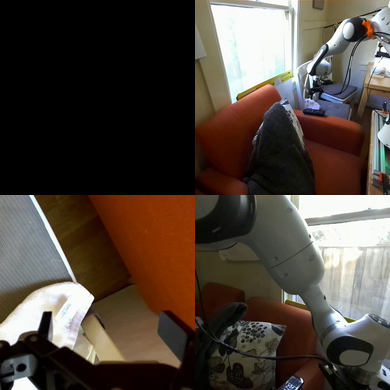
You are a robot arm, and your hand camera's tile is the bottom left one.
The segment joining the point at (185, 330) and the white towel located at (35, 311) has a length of 228 mm.
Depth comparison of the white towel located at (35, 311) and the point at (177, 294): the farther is the point at (177, 294).
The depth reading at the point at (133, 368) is 96 mm.
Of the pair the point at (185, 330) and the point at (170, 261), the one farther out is the point at (170, 261).
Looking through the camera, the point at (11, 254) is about 321 mm away.
